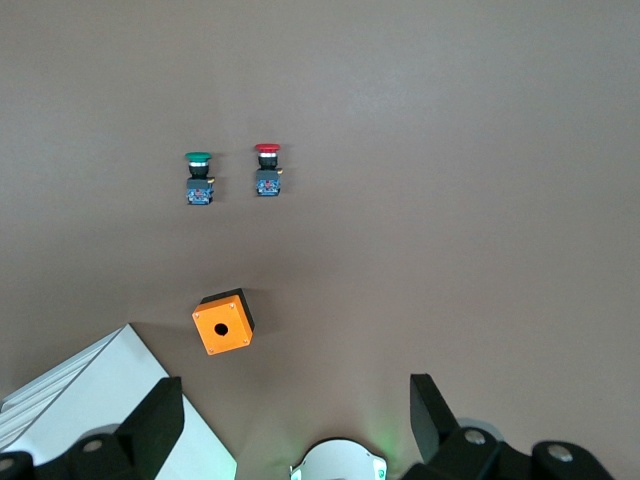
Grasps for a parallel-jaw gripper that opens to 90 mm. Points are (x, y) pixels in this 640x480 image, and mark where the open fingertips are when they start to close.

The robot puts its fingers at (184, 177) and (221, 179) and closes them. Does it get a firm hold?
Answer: Yes

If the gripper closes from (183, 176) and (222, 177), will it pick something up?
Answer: Yes

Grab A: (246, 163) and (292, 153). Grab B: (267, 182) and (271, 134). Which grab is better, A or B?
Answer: A

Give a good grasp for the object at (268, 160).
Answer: [[251, 169], [286, 169]]

